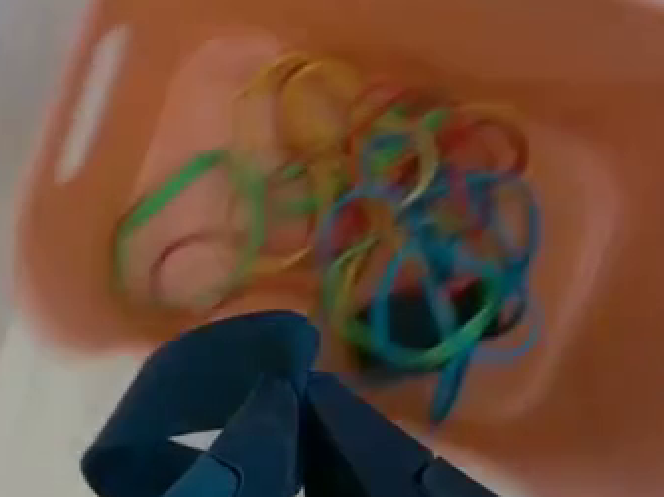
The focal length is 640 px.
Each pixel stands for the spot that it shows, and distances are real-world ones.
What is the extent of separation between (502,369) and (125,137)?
164 mm

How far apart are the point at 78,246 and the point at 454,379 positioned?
14.3 cm

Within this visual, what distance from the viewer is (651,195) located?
25.3 centimetres

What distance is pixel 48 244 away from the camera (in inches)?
6.91

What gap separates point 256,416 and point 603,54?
6.87 inches

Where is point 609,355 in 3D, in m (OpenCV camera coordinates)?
(0.097, 0.039, 0.247)

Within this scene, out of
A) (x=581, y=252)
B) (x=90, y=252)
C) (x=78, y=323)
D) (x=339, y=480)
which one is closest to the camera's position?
(x=339, y=480)

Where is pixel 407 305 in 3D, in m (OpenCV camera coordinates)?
(0.026, 0.021, 0.237)

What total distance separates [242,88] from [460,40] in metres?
0.079

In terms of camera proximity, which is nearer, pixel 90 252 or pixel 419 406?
pixel 90 252

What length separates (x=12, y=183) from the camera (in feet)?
0.780

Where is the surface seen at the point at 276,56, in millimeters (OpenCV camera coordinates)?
(-22, -73, 248)

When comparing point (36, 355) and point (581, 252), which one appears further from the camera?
point (581, 252)

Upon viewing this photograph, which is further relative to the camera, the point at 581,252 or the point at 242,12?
the point at 581,252

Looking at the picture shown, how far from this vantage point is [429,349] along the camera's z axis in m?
0.234

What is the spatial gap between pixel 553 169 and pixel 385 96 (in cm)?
7.0

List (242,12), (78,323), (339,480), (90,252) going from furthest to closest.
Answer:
(242,12) > (90,252) > (78,323) > (339,480)

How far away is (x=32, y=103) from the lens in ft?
0.790

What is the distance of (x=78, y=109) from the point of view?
0.177 metres

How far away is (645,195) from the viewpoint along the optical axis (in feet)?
0.835

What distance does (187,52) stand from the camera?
23.5 centimetres

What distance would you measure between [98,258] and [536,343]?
16.7 cm

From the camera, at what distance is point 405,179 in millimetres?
245
